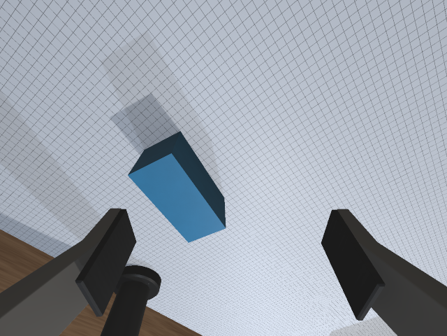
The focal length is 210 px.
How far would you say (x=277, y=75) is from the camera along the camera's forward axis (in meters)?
0.23

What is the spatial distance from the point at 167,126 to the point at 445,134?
0.36 metres

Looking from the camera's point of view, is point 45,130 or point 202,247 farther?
point 202,247

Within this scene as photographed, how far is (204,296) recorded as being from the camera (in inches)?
18.17

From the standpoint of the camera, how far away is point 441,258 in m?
0.41

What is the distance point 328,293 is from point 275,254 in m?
0.19

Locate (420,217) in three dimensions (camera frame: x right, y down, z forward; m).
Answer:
(0.327, 0.082, 0.353)

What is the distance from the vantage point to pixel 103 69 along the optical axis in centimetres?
22.8

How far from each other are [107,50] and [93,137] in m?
0.10

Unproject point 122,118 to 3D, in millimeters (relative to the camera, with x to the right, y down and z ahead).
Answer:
(-122, -58, 256)

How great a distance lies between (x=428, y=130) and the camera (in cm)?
27.3

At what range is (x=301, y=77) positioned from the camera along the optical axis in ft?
0.78

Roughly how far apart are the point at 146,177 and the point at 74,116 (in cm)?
12.1

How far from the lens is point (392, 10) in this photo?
0.21 m

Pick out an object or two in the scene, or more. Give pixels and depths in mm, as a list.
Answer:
- block [180,187]: 236 mm

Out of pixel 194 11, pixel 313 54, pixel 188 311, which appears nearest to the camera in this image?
pixel 194 11

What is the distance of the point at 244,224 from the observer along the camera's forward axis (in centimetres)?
35.1

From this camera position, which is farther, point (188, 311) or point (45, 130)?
point (188, 311)
